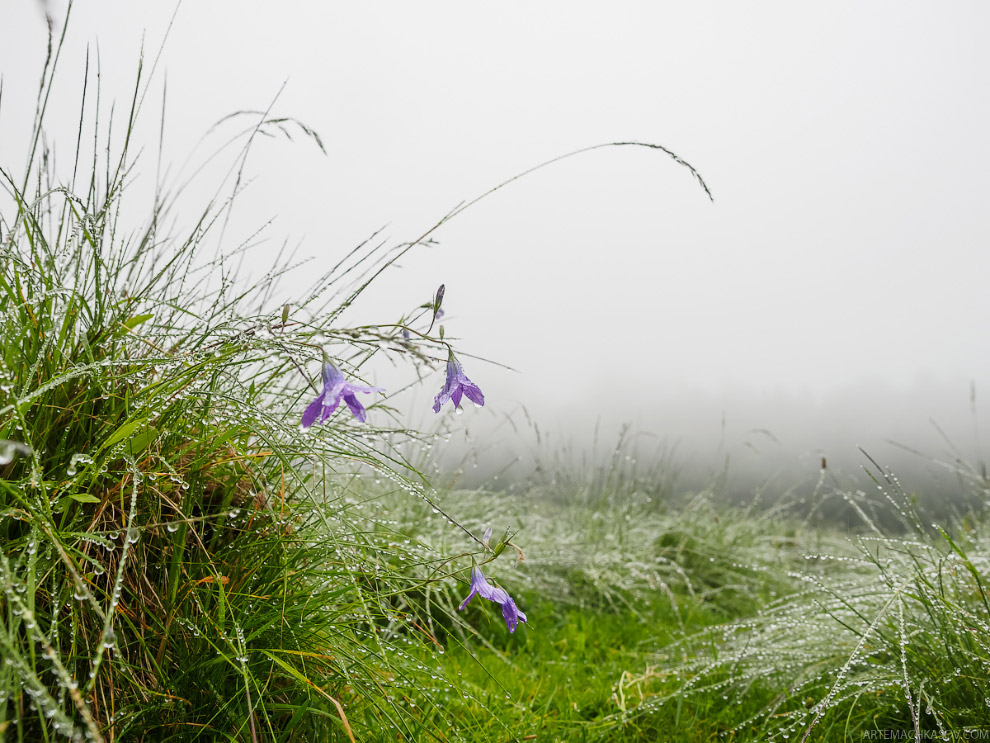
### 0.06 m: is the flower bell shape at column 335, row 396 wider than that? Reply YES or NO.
NO

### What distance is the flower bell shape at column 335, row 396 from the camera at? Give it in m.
about 0.288 m

